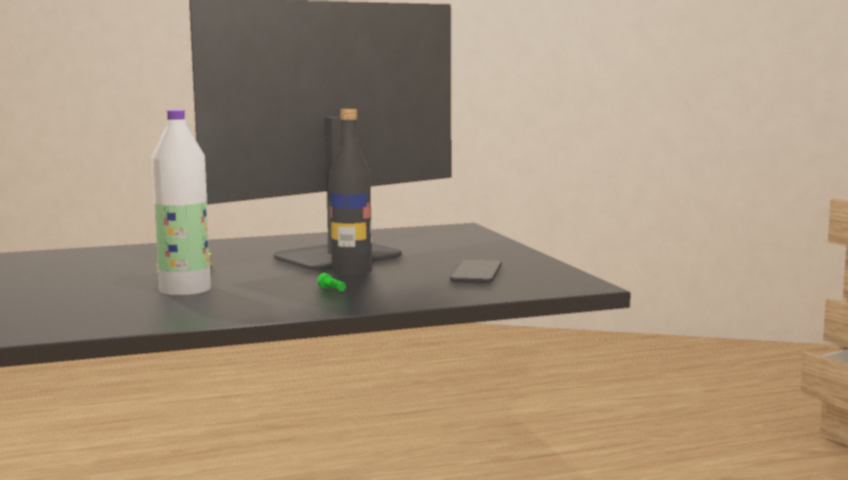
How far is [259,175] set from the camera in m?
1.925

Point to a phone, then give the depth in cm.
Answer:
(476, 271), 188.0 cm

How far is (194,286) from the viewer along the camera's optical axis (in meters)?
1.762

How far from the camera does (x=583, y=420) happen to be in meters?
3.211

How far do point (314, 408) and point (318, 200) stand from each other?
1.314 m

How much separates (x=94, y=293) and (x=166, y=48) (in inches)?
115.13

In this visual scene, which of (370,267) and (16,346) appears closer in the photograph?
(16,346)

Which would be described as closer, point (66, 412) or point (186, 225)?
point (186, 225)

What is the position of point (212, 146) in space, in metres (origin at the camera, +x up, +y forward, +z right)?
(0.169, 1.856, -0.382)

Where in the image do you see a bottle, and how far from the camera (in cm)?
(180, 210), 173.1 cm

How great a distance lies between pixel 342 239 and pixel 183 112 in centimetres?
36.7

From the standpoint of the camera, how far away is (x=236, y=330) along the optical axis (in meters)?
1.554

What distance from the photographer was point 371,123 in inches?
81.42

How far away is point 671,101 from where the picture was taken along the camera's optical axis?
3988 mm

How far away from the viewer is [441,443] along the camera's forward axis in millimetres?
3035

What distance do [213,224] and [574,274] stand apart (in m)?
2.962

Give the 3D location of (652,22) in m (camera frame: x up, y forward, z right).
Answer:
(0.836, 3.953, 0.879)

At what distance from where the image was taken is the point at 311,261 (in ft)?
6.472

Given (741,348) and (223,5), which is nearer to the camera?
(223,5)
